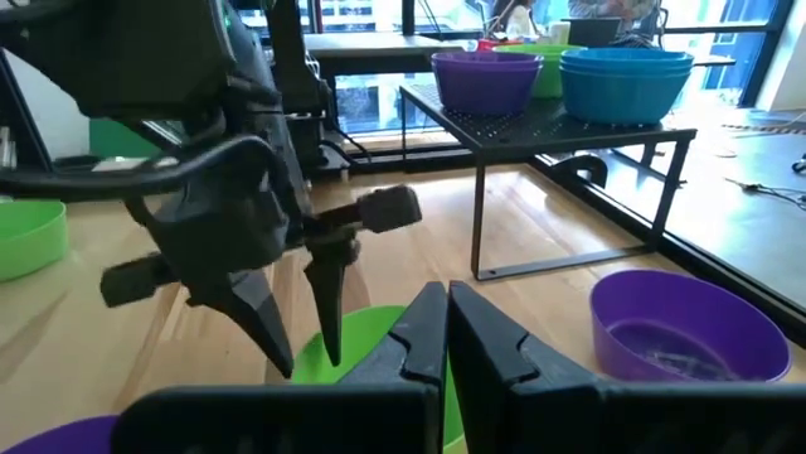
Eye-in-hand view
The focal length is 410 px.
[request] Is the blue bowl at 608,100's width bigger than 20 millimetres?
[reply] yes
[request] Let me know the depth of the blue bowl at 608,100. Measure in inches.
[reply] It's about 14.7 inches away.
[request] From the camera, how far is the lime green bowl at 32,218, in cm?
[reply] Somewhere near 46.6 centimetres.
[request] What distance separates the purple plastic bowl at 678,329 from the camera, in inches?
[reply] 12.9 inches or so.
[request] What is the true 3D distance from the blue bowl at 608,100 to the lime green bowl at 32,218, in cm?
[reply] Approximately 63.4 centimetres.
